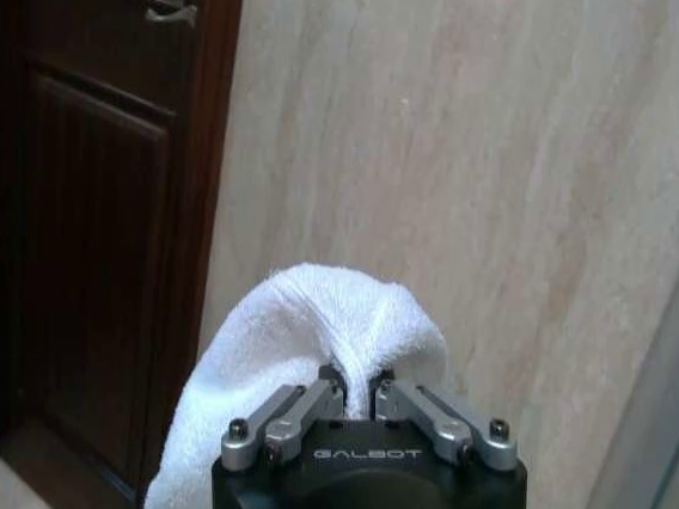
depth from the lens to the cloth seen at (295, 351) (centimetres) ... 23
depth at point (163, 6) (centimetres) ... 66
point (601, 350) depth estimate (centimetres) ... 39
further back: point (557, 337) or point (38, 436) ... point (38, 436)
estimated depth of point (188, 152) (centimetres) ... 54
